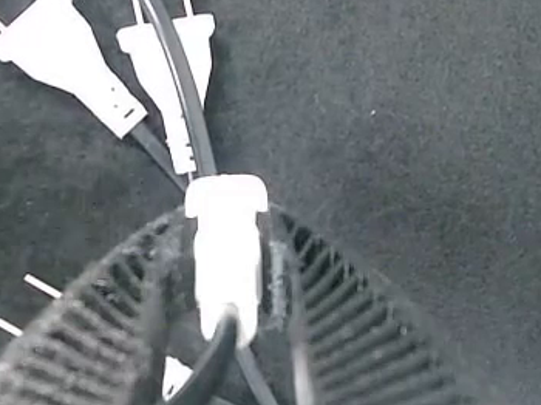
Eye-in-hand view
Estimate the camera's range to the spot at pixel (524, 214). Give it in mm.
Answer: 193mm.
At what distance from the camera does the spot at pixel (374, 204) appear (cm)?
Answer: 18.9cm.
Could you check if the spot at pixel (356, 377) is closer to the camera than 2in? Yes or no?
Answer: No.
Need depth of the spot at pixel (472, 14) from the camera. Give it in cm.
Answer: 18.9cm.
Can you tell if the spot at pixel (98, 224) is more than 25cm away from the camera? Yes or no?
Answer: No.
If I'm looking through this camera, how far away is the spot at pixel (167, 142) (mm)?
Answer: 181mm.
